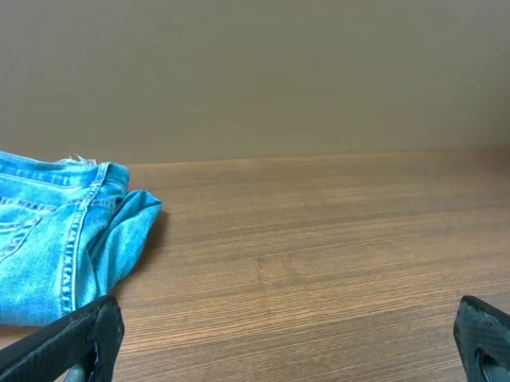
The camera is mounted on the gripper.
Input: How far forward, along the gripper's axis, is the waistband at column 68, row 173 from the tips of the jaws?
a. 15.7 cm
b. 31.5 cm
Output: b
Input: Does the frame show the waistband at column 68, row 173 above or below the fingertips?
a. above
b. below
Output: a
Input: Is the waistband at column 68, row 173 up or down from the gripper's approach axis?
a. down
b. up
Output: a
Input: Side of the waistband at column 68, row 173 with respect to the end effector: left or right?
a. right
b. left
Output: b
